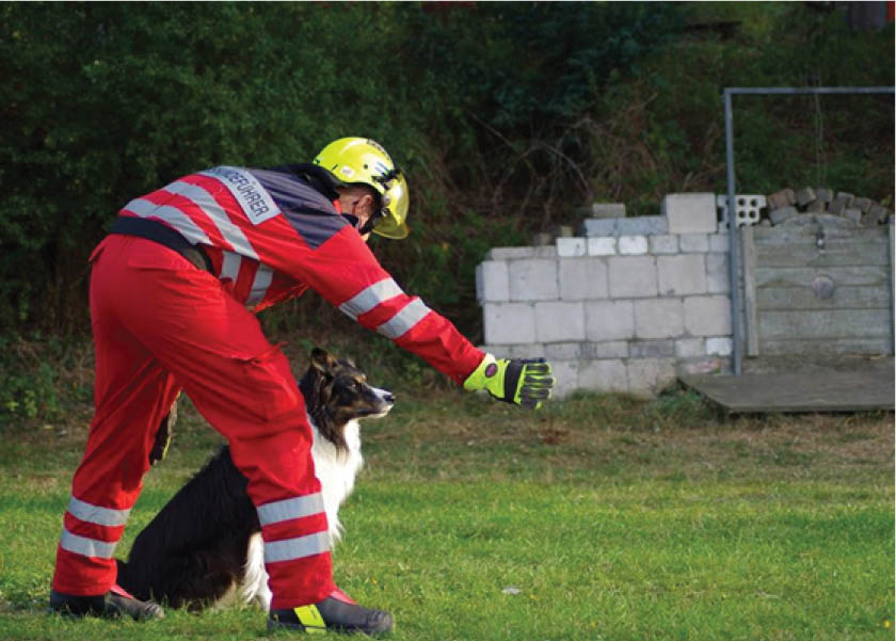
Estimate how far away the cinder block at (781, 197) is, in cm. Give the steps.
Endpoints: (766, 202), (795, 195)
Real size ≈ 33.0 cm
Apparent size = sqrt((795 - 766)^2 + (202 - 195)^2) = 30 px
Focal length ≈ 1360 px
Distance from the camera = focal length * real size / apparent size = 1360 * 33.0 / 30 = 1496.0 cm
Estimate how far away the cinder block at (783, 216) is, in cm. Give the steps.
Endpoints: (768, 219), (797, 209)
Real size ≈ 34.2 cm
Apparent size = sqrt((797 - 768)^2 + (219 - 209)^2) = 31 px
Distance from the camera = focal length * real size / apparent size = 1360 * 34.2 / 31 = 1500.4 cm
